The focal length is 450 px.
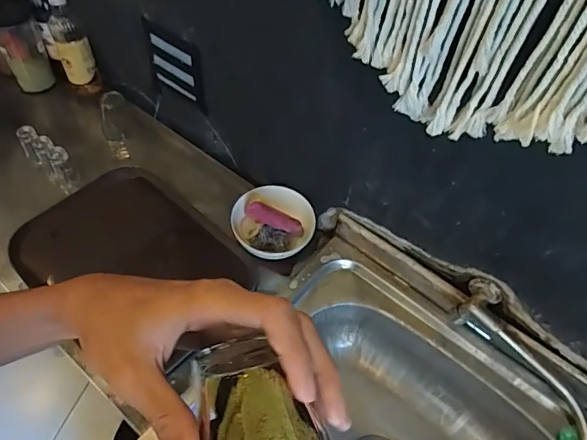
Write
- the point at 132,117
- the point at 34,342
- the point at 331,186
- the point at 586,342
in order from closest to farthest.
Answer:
the point at 34,342, the point at 586,342, the point at 331,186, the point at 132,117

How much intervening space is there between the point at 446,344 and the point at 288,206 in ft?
1.156

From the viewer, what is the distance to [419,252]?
742 millimetres

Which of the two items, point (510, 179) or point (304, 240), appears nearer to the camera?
point (510, 179)

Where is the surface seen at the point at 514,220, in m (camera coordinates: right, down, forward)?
(0.280, 0.001, 0.588)

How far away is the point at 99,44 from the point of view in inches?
39.86

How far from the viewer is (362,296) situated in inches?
31.16

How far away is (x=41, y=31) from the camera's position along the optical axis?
38.91 inches

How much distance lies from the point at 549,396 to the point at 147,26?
3.002 feet

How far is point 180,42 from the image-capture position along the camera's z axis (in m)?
0.814

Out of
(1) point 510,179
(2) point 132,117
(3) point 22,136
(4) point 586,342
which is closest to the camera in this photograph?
(1) point 510,179

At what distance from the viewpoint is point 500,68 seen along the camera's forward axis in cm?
41.6

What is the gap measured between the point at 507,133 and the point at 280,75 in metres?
0.431

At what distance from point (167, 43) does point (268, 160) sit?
0.285m

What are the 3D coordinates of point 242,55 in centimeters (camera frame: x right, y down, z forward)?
(-8.7, -28.0, 77.1)

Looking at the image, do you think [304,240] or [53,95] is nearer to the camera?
[304,240]

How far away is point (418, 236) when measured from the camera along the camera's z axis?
0.726m

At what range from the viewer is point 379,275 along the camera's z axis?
0.816 metres

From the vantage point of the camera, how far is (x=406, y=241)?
74.8cm

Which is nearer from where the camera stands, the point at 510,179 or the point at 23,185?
the point at 510,179

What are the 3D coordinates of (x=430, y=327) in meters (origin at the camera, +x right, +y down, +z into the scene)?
(0.227, 0.178, 0.763)

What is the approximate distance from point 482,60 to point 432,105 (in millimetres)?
81

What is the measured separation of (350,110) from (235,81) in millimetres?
231
